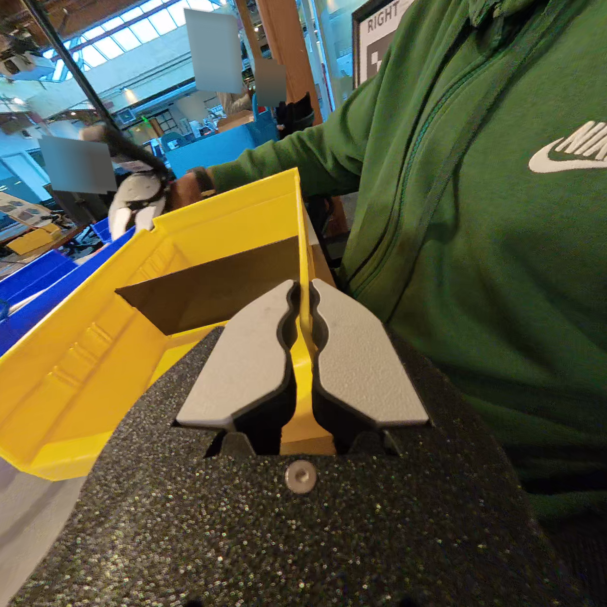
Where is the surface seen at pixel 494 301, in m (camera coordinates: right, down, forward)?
(0.131, -0.001, 0.174)

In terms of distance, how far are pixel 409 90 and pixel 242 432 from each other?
1.110ft

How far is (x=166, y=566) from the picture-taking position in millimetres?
39

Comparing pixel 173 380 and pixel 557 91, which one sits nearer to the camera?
pixel 173 380

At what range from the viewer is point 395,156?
0.814ft

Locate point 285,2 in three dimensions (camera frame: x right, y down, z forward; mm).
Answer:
(-93, -1513, 1278)

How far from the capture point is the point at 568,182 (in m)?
0.133

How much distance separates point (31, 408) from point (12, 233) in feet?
20.941

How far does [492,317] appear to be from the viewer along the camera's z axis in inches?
7.04

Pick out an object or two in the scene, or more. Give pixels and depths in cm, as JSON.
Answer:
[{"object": "yellow bin", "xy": [99, 328], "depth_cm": 22.9}]

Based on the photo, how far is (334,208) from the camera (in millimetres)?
1809

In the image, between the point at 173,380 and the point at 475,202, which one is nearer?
the point at 173,380

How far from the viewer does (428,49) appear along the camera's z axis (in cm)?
23.8

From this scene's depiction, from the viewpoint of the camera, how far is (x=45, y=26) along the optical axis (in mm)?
1109

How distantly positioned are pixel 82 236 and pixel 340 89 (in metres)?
4.940

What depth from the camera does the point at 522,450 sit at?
203mm

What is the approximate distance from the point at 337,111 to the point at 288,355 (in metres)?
0.444

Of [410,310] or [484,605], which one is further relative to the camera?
[410,310]
